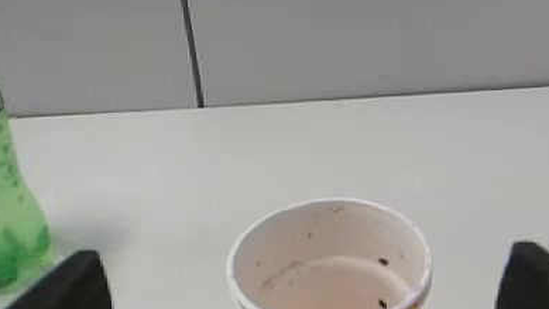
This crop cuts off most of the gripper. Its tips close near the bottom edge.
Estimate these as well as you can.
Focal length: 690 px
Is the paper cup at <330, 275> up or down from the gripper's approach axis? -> down
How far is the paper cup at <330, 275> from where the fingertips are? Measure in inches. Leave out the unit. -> 6.3
